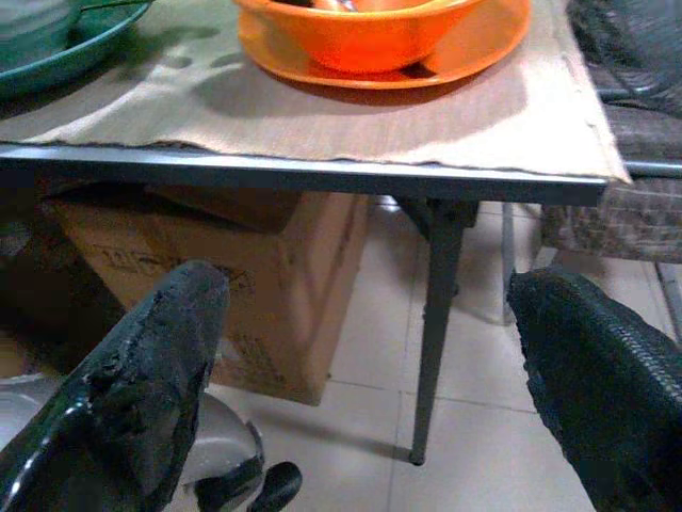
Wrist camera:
(1) Depth estimate for the point at (222, 286), please.
Solution: approx. 9.8 centimetres
(2) how far away is the point at (134, 163) from the camera in this shot
Solution: approx. 24.3 centimetres
(3) The point at (547, 194) or the point at (570, 56), which one's closer?
Solution: the point at (547, 194)
(4) Tell me how far into the scene the point at (133, 56) sits, measured from the camera.
Solution: approx. 33.7 centimetres
(5) Who's closer to the camera, the point at (168, 266) or the point at (361, 68)?
Solution: the point at (361, 68)
(6) How far apart, point to point, are the point at (168, 266) and the point at (361, 68)?
Solution: approx. 44.4 centimetres
